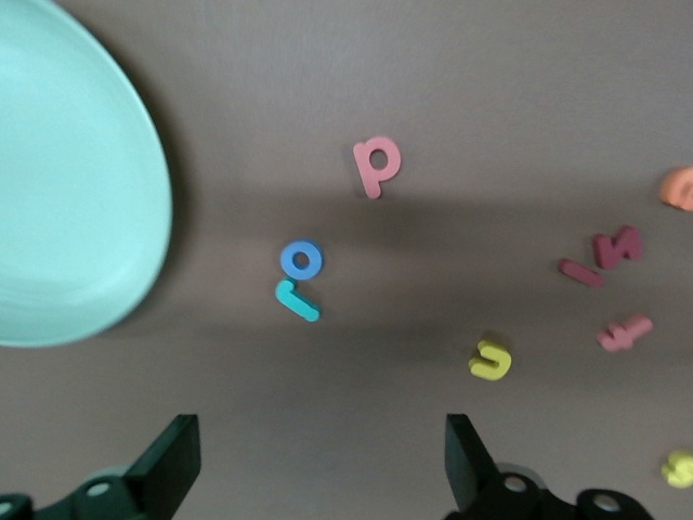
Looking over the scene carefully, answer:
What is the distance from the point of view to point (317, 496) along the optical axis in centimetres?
32.6

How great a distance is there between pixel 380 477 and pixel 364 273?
0.167 meters

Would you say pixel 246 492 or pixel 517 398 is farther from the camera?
pixel 246 492

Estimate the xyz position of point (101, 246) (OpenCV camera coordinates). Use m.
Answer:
(-0.150, -0.011, 0.252)

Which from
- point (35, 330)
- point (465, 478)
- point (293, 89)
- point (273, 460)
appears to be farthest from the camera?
point (273, 460)

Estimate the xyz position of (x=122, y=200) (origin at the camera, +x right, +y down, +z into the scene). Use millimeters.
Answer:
(-132, -37, 243)

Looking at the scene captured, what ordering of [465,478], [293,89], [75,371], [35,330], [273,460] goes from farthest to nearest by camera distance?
[273,460]
[75,371]
[35,330]
[293,89]
[465,478]

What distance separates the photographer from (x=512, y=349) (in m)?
0.284

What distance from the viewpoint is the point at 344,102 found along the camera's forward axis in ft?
0.761

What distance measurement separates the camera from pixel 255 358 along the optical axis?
0.285 meters

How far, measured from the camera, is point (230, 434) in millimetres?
305

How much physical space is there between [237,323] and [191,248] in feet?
0.187

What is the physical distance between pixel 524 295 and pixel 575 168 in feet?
0.272

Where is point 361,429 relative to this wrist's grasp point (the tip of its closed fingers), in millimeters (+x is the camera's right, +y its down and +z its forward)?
(19, 58, 141)

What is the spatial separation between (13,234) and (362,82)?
225mm

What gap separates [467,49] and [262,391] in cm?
24.9

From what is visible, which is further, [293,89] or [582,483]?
[582,483]

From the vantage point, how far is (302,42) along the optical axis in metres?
0.222

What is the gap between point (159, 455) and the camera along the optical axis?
0.394ft

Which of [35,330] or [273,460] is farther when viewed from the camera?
[273,460]

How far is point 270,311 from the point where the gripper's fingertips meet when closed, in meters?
0.121

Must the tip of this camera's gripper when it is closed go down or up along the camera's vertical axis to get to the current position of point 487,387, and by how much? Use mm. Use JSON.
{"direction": "down", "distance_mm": 24}

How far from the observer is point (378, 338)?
281 mm

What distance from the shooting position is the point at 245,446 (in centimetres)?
30.9

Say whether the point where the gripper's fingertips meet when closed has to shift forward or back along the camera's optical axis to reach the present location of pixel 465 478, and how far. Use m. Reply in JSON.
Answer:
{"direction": "back", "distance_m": 0.042}

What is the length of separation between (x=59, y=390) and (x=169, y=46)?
24.2 centimetres

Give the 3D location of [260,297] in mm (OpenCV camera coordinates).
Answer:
(-58, 21, 270)
